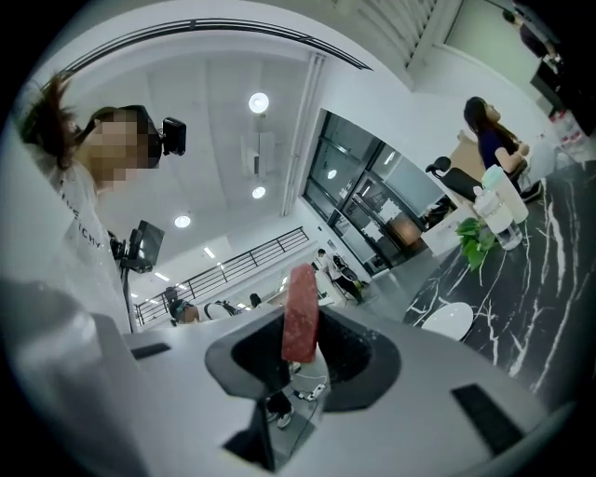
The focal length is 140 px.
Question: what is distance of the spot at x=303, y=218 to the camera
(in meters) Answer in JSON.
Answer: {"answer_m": 6.271}

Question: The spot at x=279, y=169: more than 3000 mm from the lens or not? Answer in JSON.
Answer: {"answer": true}

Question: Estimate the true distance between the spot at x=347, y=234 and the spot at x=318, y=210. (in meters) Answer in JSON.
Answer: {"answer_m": 1.665}

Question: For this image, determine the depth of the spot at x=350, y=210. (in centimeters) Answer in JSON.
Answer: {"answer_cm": 443.5}

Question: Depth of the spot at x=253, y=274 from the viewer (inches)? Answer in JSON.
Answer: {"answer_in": 188.7}

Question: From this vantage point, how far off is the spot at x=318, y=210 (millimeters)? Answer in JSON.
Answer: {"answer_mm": 5834}

